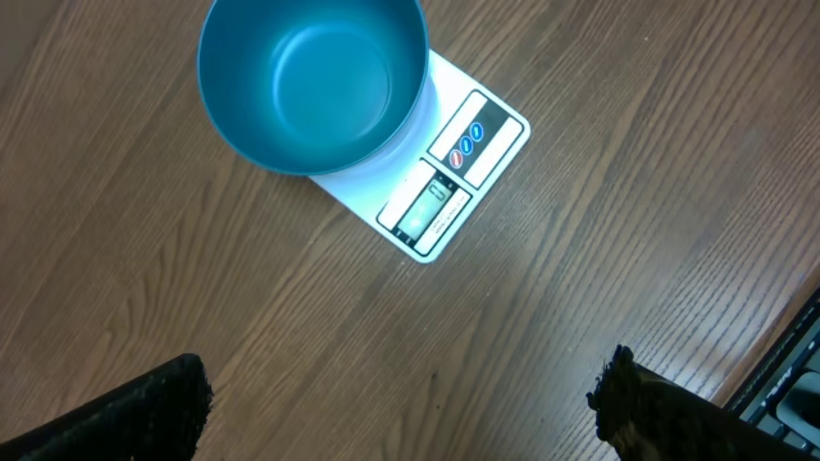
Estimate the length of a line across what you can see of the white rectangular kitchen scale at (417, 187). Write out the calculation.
True size ~ 15.1 cm
Edges: (369, 224), (478, 84)
Apparent size = sqrt((478 - 369)**2 + (224 - 84)**2) = 177 px
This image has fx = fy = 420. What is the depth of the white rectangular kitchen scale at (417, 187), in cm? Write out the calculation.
Distance from the camera = focal length * true size / apparent size = 420 * 15.1 / 177 = 35.8 cm
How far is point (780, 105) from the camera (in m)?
0.340
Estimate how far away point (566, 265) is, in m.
0.359
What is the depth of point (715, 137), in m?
0.346
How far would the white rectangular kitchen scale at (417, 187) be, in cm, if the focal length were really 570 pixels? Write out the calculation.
Distance from the camera = focal length * true size / apparent size = 570 * 15.1 / 177 = 48.6 cm
